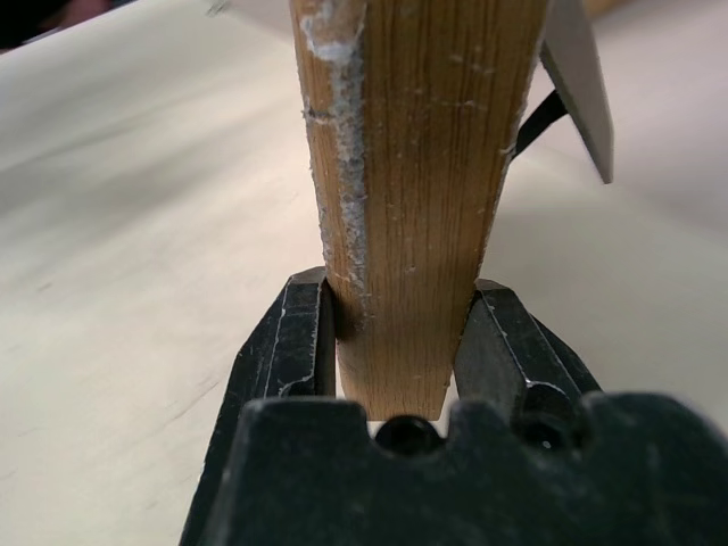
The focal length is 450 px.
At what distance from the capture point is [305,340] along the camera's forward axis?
71 millimetres

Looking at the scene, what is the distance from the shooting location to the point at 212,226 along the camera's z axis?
252 mm

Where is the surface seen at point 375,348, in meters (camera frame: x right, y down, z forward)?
(0.004, 0.016, 0.094)

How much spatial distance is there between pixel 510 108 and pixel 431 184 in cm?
1.5

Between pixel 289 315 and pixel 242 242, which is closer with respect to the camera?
pixel 289 315

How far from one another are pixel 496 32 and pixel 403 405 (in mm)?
87

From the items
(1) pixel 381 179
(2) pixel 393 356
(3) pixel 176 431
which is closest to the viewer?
(1) pixel 381 179

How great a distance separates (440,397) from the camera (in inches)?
4.45

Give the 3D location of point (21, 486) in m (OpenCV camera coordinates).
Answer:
(-0.127, 0.081, 0.167)

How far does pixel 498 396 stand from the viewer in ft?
0.239

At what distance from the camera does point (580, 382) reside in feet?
0.218

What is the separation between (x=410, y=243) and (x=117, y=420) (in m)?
0.166

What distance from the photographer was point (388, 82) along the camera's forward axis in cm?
6.0

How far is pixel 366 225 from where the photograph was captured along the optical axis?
0.225ft

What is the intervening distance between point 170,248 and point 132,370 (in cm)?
7.5

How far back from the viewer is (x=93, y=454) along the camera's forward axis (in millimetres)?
172

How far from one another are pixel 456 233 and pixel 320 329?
0.027 meters

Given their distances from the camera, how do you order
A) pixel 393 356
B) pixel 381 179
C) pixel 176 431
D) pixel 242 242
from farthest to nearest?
1. pixel 242 242
2. pixel 176 431
3. pixel 393 356
4. pixel 381 179

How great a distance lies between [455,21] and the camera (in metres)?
0.056

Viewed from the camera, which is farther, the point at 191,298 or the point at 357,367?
the point at 191,298

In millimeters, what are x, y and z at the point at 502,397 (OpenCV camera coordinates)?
(23, 20, 71)

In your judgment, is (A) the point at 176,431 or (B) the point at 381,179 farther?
(A) the point at 176,431

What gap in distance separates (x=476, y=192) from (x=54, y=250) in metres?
0.277
